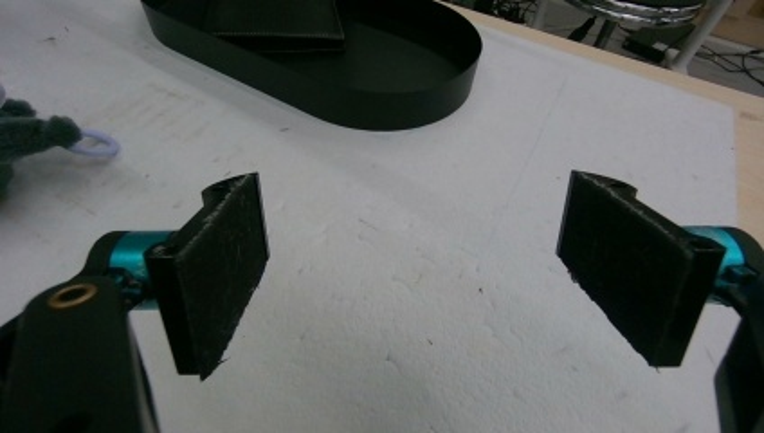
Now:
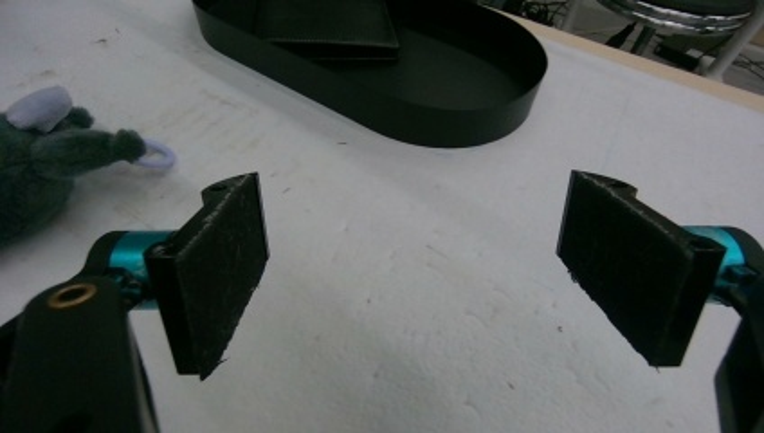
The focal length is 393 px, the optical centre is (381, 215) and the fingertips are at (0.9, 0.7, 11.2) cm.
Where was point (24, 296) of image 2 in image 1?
out of view
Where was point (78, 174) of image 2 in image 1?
[11, 159]
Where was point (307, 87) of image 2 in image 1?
[253, 78]
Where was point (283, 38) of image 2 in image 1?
[231, 33]
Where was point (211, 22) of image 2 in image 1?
[161, 19]
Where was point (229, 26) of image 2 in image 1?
[178, 22]
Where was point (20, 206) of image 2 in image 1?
out of view
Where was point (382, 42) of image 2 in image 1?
[329, 34]
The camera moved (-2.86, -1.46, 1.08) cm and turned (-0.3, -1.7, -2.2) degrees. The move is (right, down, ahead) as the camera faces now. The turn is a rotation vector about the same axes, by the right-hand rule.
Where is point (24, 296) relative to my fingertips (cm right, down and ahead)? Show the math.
Same point in image 1: out of view, so can't triangulate
Depth by eye ≈ 16.9 cm
Right of the camera = (x - centre x) × depth / focal length = (24 - 381) × 16.9 / 393 = -15.4 cm
Down from the camera = (y - centre y) × depth / focal length = (296 - 215) × 16.9 / 393 = 3.5 cm
From the fingertips = (right, down, depth) - fingertips = (-15.4, 3.5, 16.9) - (0.9, 0.7, 11.2) = (-16.3, 2.8, 5.7) cm
Would the fingertips close on that exact spot? no
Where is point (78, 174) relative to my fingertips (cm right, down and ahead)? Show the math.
Same point in image 1: (11, 159)
Lens distortion: small
Corrected for the turn = (11, 159) rotated by (0.3, 1.7, 2.2) degrees = (34, 145)
Disparity in x = 34 - 78 = -44 px
Pixels from centre = 34 - 381 = -347 px
Depth = (focal length × move right - pixels from centre × move ahead) / disparity = (393 × (-2.86) - (-347) × 1.08) / (-44) = (-1123.98 - (-374.76)) / (-44) = -749.22 / (-44) = 17.0 cm
Right of the camera ≈ -13.3 cm
Down from the camera ≈ -1.8 cm
From the fingertips = (right, down, depth) - fingertips = (-13.3, -1.8, 17.0) - (0.9, 0.7, 11.2) = (-14.2, -2.5, 5.8) cm
Would the fingertips close on that exact spot? no
